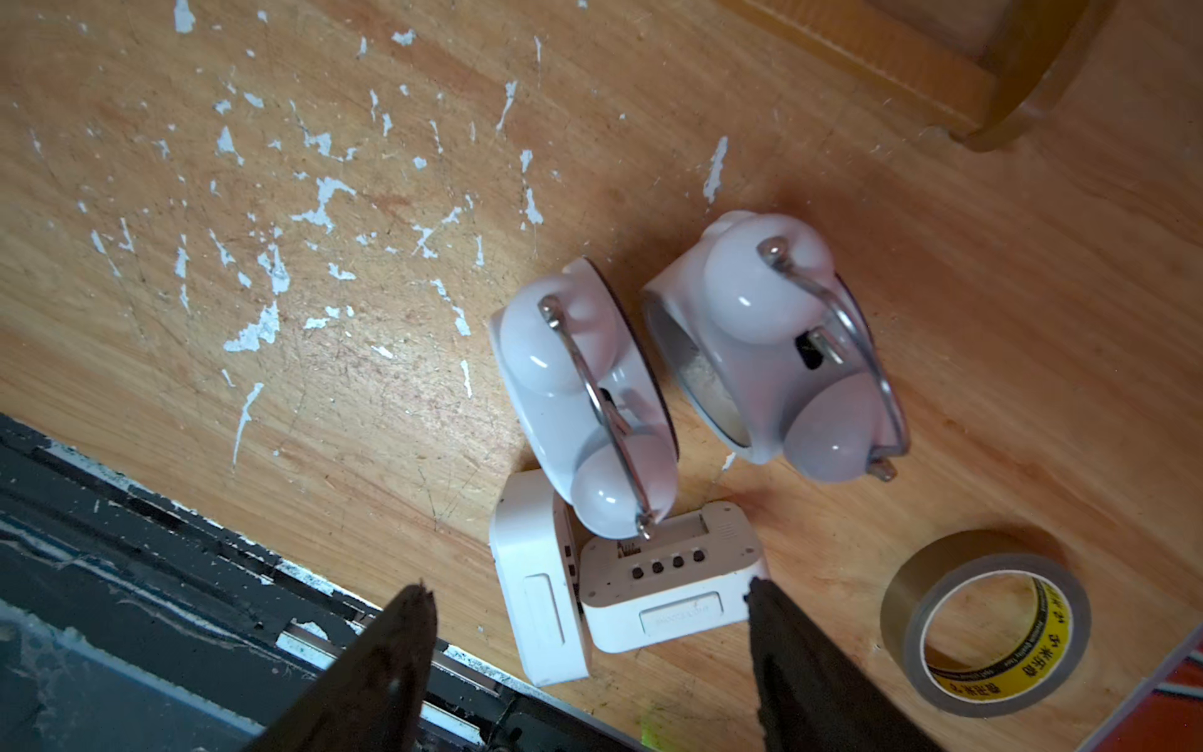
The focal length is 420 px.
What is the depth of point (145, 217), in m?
0.213
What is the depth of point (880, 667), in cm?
26.1
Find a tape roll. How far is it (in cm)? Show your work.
Position in the image: (1000, 687)
Edges: (929, 702), (1033, 552)
Apparent size = sqrt((1033 - 929)**2 + (702 - 552)**2) = 183 px
Actual size ~ 9.9 cm
Distance from the camera = focal length * actual size / apparent size = 420 * 9.9 / 183 = 22.7 cm
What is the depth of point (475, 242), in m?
0.212
